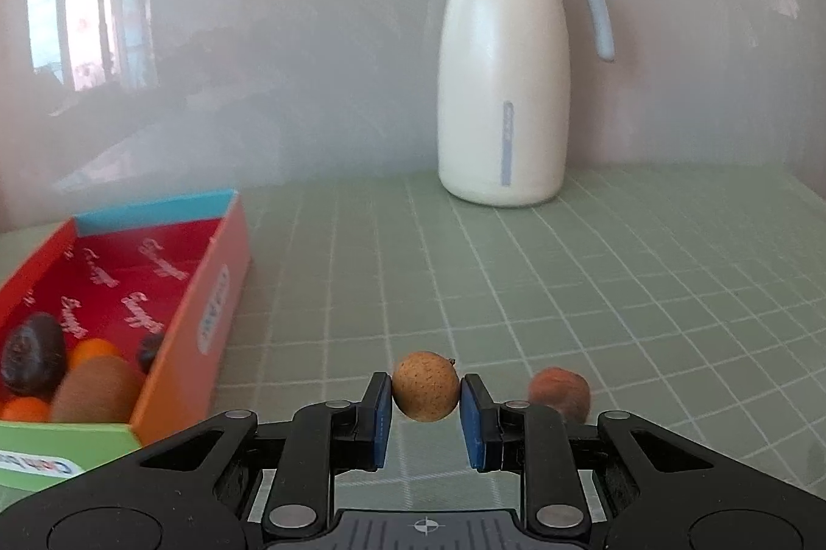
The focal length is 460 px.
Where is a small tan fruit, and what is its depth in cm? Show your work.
Pixel: (425, 378)
Opposite edges: (426, 351), (426, 421)
Size in the image = 421 - 351 = 70 px
Physical size: about 2.1 cm
Depth = focal length * physical size / size in the image = 460 * 2.1 / 70 = 13.8 cm
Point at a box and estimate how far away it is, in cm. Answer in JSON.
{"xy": [120, 274], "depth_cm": 33.1}
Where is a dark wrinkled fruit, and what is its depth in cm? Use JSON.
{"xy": [147, 345], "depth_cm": 21.2}
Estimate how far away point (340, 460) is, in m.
0.095
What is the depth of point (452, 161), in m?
0.428
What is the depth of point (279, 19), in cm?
42.5
